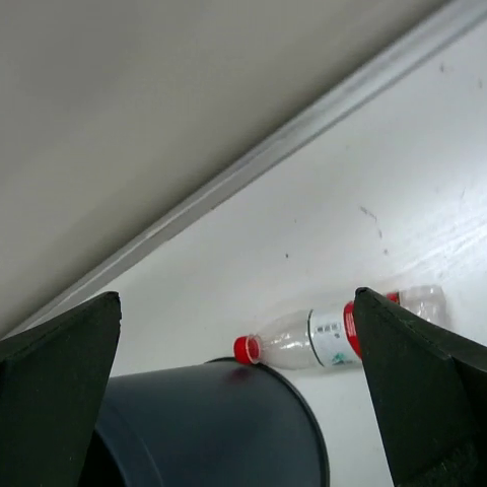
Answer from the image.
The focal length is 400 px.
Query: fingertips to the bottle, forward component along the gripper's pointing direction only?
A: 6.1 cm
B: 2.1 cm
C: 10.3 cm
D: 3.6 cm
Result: C
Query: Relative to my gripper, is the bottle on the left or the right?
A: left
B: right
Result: B
